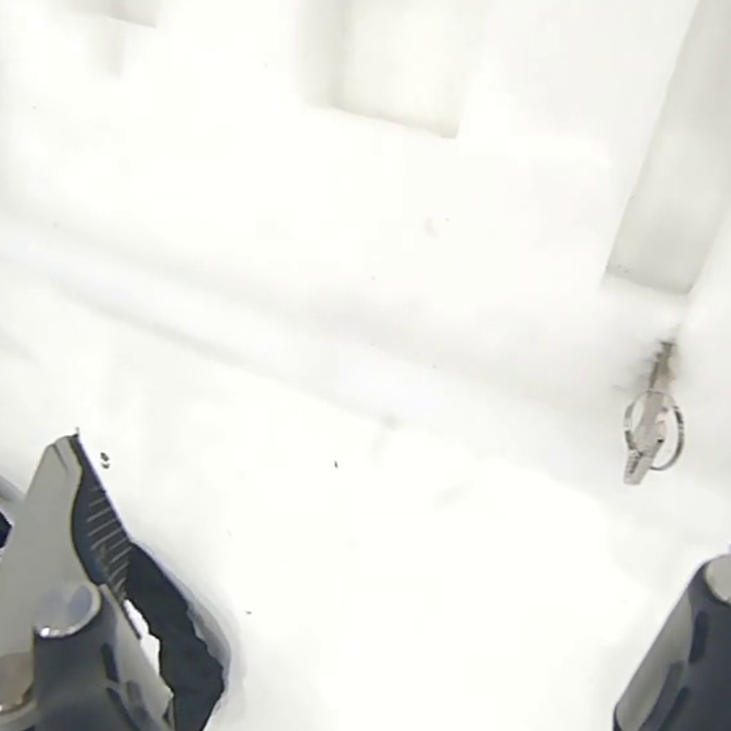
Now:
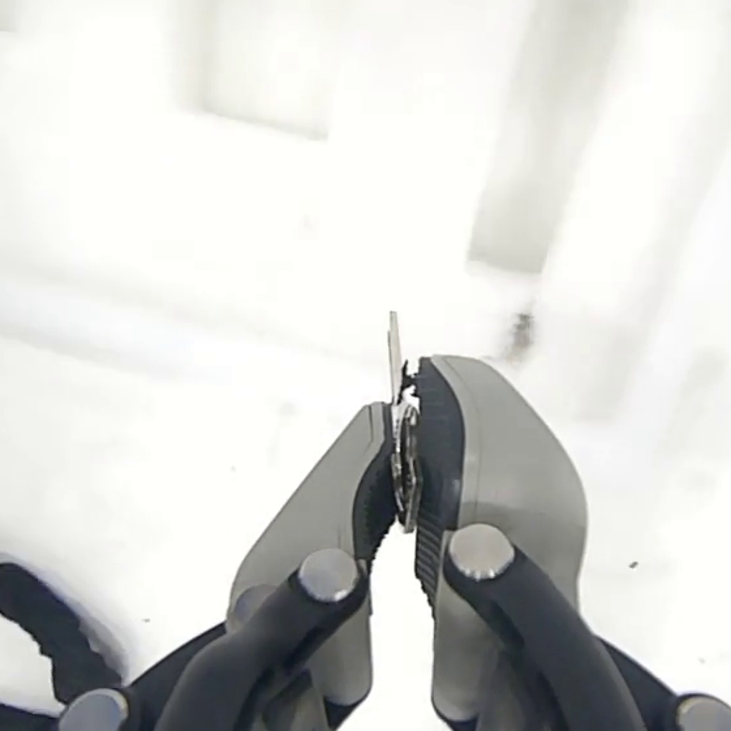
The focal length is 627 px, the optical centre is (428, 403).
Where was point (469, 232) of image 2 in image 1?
[608, 246]
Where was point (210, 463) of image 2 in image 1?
[317, 470]
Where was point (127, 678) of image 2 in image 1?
[227, 667]
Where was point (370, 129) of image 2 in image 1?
[506, 126]
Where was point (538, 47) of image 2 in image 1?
[709, 30]
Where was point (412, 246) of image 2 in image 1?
[543, 258]
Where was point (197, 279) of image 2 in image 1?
[314, 282]
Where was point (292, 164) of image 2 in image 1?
[419, 164]
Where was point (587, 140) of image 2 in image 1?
out of view
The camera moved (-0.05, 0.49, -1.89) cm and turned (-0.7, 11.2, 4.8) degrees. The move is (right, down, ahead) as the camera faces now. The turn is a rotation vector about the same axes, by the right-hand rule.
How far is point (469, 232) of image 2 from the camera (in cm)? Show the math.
In image 1: (608, 246)
Lens distortion: small
Corrected for the turn = (608, 246) rotated by (0.7, -11.2, -4.8) degrees = (468, 234)
Shift in y = 234 - 232 = 2 px, too small to triangulate
Depth by eye ≈ 18.6 cm
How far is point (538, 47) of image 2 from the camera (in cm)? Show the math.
In image 1: (709, 30)
Lens distortion: too large to triangulate
Depth by eye ≈ 16.3 cm
